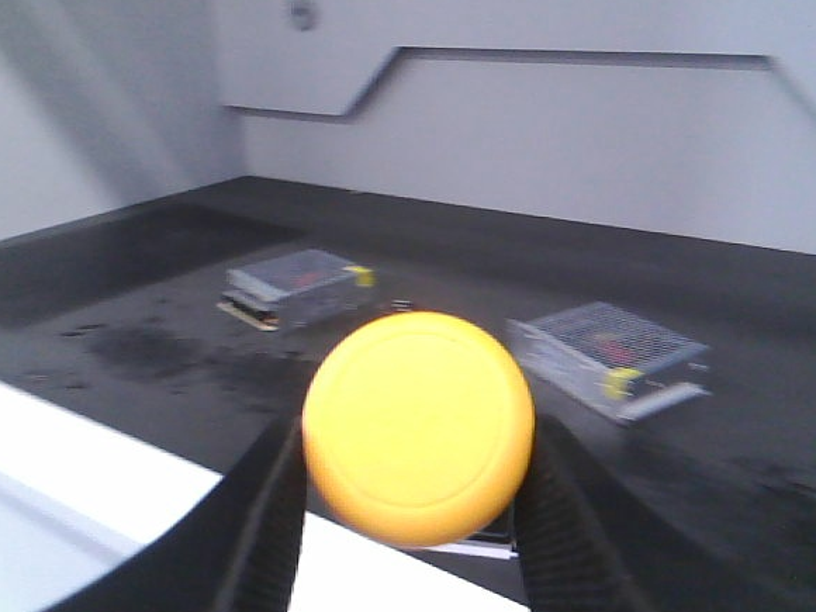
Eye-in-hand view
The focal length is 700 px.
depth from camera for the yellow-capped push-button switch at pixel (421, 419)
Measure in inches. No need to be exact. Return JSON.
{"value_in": 4}
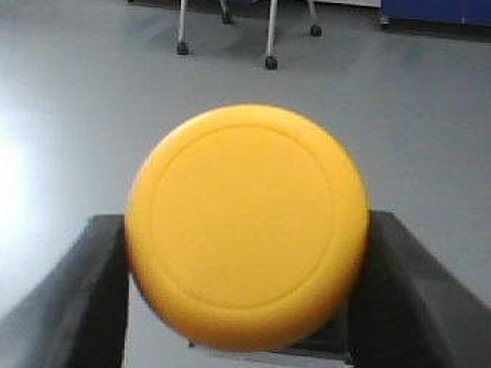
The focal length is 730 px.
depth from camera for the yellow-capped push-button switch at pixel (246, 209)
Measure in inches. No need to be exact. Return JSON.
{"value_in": 4}
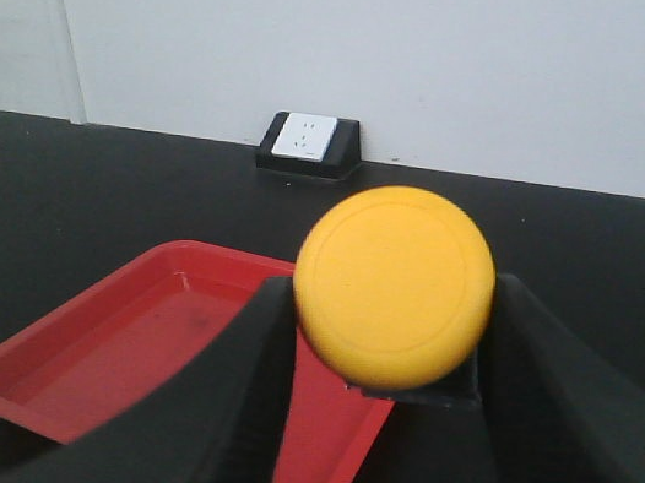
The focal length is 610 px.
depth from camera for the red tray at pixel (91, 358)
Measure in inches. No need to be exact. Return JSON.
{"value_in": 21}
